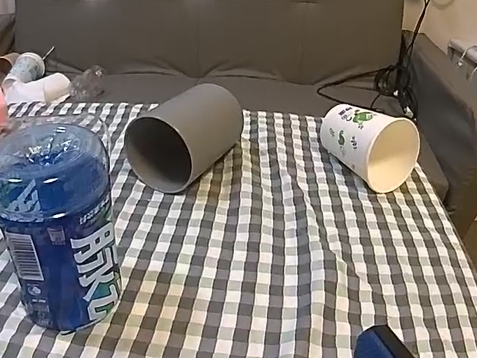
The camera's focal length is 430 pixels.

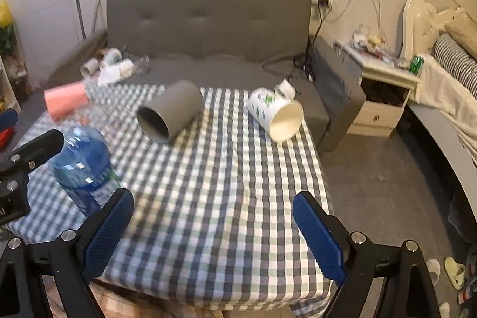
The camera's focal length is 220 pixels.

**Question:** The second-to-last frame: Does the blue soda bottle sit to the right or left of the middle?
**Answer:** left

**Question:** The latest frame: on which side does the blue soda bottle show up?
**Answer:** left

